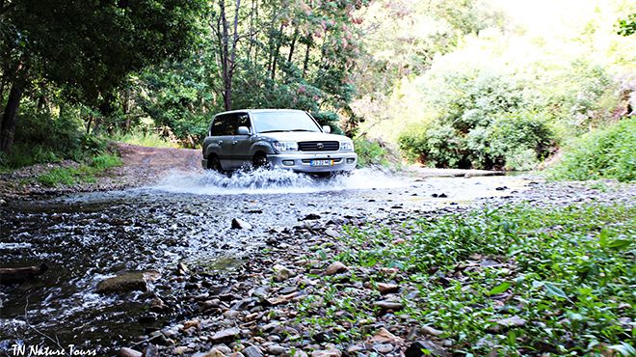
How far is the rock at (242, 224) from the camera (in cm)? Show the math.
Edge pixels: (231, 224), (251, 226)
Real size: about 26.1 cm
Size in pixels = sqrt((251 - 231)^2 + (226 - 224)^2) = 20 px
Focal length: about 450 px
Distance = focal length * real size / size in pixels = 450 * 26.1 / 20 = 587.2 cm
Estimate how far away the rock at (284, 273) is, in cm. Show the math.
Edge pixels: (273, 272), (294, 272)
Real size: about 15.9 cm
Size in pixels = 294 - 273 = 21 px
Distance = focal length * real size / size in pixels = 450 * 15.9 / 21 = 340.7 cm
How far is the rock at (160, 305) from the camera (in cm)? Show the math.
Edge pixels: (149, 307), (169, 307)
Real size: about 13.1 cm
Size in pixels = 169 - 149 = 20 px
Distance = focal length * real size / size in pixels = 450 * 13.1 / 20 = 294.8 cm
